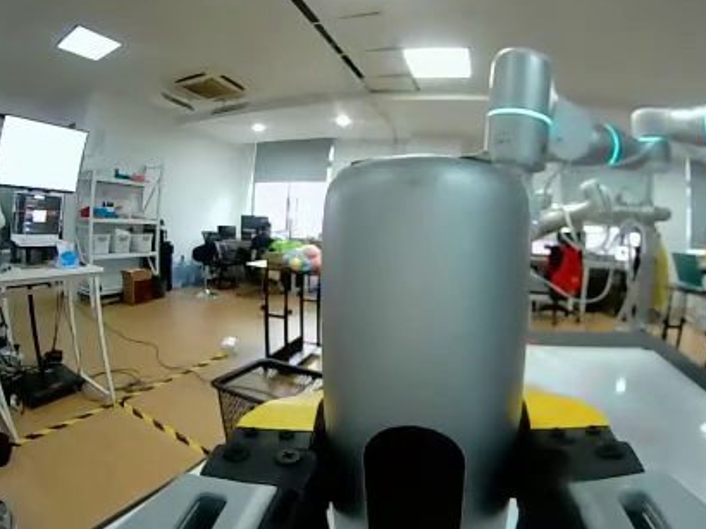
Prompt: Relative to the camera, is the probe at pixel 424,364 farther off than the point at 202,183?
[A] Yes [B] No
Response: B

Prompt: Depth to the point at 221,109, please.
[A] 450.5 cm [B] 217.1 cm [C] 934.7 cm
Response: A

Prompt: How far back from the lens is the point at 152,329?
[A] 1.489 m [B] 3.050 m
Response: B

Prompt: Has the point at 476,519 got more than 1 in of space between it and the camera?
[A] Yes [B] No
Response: A

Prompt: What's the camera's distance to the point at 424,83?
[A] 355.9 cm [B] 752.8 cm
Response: A

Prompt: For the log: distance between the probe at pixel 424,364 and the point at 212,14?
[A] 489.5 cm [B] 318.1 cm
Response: B

